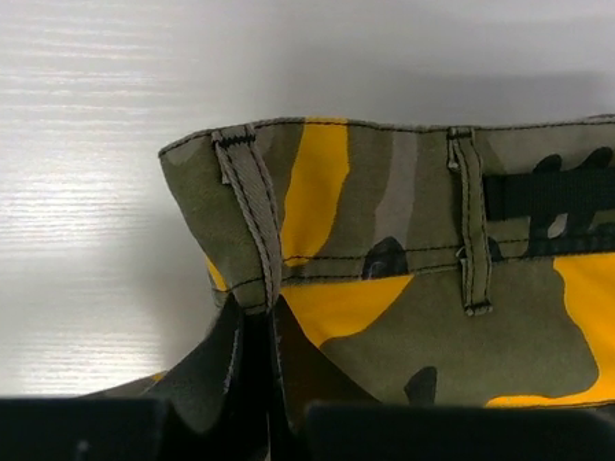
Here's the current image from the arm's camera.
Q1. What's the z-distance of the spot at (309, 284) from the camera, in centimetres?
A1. Roughly 18.1 centimetres

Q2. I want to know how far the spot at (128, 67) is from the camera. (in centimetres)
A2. Roughly 21.6 centimetres

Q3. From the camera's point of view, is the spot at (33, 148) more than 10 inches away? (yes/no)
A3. No

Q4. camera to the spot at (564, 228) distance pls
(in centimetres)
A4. Roughly 20.6 centimetres

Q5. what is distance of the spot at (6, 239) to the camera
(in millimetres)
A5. Roughly 224 millimetres

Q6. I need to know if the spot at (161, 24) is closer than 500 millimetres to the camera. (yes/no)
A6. Yes

